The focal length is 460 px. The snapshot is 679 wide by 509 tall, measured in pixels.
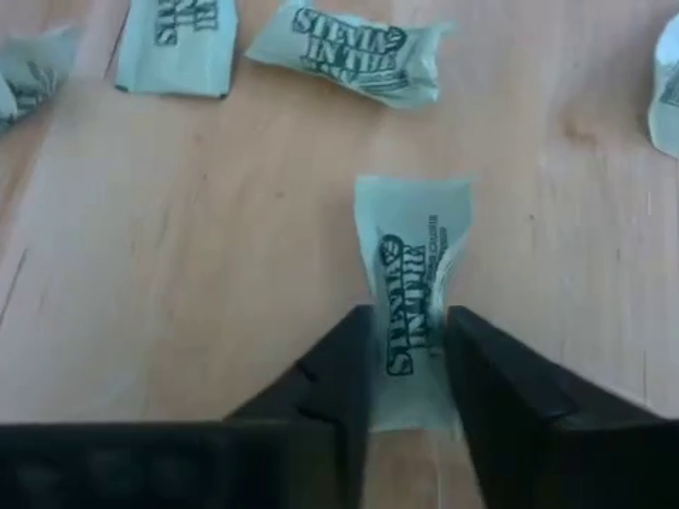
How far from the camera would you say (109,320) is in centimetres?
11.6

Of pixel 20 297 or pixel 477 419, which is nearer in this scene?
pixel 477 419

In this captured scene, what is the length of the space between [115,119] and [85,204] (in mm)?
25

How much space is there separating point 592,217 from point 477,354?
0.055m

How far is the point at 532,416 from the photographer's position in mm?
64

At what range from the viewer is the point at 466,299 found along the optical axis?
110 mm

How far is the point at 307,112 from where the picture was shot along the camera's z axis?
0.414 ft

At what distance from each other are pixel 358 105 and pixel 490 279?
5.8 centimetres

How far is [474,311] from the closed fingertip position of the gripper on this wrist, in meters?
0.014

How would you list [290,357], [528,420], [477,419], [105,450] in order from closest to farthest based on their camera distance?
1. [105,450]
2. [528,420]
3. [477,419]
4. [290,357]

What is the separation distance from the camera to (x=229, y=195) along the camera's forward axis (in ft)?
0.399

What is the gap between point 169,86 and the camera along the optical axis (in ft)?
0.424

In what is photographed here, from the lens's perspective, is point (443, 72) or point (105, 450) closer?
point (105, 450)

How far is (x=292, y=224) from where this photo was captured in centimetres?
11.8

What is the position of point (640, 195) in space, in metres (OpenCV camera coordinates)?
(0.078, -0.015, 0.113)

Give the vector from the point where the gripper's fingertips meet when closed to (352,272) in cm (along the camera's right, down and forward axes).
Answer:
(-1.6, -1.4, 0.6)

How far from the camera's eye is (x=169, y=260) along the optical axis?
0.389ft

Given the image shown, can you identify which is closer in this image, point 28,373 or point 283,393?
point 283,393

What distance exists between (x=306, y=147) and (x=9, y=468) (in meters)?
0.098

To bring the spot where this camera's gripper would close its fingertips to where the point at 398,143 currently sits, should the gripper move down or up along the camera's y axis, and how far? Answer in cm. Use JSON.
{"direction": "up", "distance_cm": 4.7}

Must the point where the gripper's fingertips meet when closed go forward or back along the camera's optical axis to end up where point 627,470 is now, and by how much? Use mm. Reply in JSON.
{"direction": "back", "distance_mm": 64}

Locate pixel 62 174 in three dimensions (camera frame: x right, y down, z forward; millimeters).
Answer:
(-73, -21, 127)

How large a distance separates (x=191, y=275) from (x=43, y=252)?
0.128ft

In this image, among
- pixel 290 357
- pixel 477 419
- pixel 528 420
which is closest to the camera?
pixel 528 420

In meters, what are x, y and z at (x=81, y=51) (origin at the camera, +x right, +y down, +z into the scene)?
(-0.073, -0.058, 0.137)

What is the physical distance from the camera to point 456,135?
0.397ft
